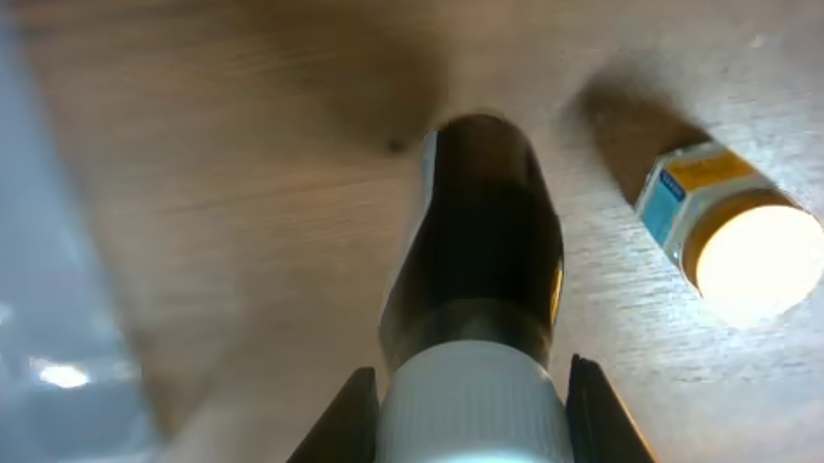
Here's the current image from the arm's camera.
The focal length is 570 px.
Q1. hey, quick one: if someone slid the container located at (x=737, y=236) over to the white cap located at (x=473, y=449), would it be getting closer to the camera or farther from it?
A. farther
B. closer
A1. B

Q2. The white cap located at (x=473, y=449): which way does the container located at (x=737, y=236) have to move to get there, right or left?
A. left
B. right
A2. A

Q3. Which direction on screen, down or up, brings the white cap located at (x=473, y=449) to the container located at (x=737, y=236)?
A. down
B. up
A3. B

